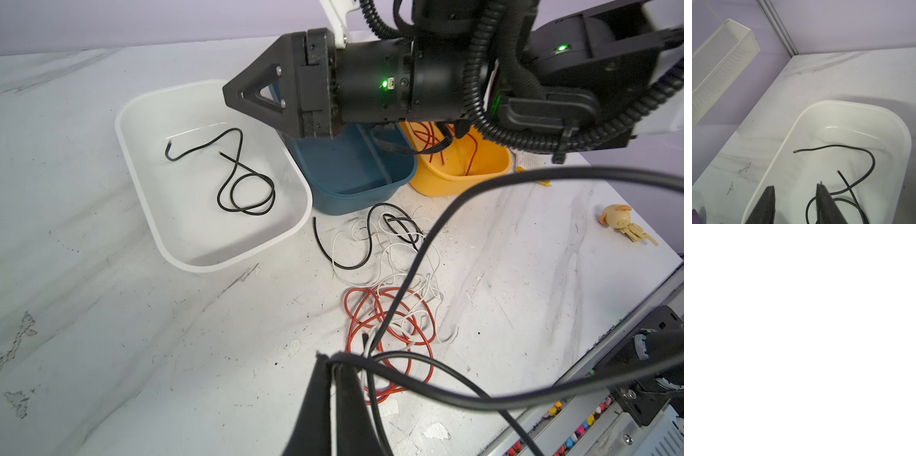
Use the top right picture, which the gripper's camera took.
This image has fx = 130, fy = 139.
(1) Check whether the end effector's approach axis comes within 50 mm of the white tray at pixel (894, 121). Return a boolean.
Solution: false
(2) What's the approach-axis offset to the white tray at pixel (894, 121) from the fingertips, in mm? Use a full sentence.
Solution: The remaining forward travel before the fingers are even with the white tray at pixel (894, 121) is 74 mm.
